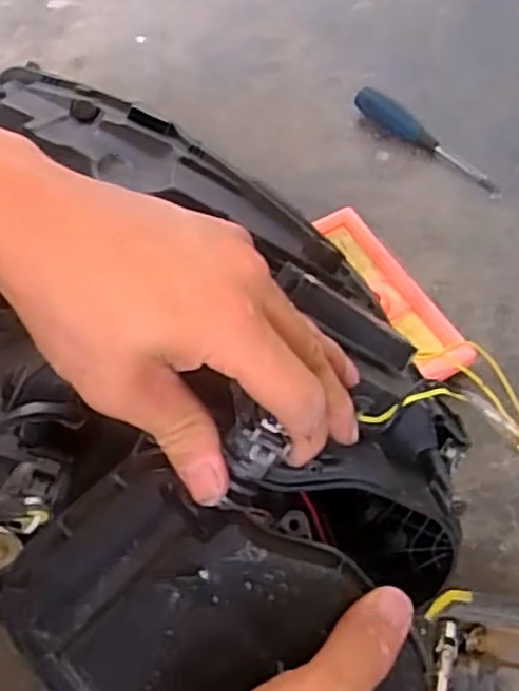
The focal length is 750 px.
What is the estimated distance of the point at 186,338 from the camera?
0.268 m

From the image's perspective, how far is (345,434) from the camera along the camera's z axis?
33.8 cm

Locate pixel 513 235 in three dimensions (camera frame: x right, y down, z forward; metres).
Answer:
(0.234, -0.102, 0.676)

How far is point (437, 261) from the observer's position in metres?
0.665

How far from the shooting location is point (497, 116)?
0.757m

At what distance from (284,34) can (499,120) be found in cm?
28.5

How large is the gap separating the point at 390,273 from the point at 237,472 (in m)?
0.376

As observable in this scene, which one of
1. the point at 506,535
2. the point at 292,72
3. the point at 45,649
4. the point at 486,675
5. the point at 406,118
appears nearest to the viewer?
the point at 45,649

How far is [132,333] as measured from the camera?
10.43 inches

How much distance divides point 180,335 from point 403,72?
63.8cm

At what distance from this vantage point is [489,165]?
0.723 metres

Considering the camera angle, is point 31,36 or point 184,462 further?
point 31,36

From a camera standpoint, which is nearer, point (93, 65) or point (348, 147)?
point (348, 147)

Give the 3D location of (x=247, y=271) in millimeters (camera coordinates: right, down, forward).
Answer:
(-4, -28, 278)

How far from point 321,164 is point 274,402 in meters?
0.520

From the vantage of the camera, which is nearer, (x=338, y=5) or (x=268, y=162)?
(x=268, y=162)

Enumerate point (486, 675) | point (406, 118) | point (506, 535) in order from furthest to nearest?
1. point (406, 118)
2. point (506, 535)
3. point (486, 675)

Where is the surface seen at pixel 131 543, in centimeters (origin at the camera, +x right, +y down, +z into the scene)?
(-5.0, 7.6, 30.2)

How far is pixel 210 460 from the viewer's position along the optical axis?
0.967 ft

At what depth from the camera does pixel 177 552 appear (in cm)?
30.3

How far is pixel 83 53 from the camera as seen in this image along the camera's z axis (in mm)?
863

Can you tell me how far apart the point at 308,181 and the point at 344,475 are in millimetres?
459

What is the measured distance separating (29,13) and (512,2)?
603 mm
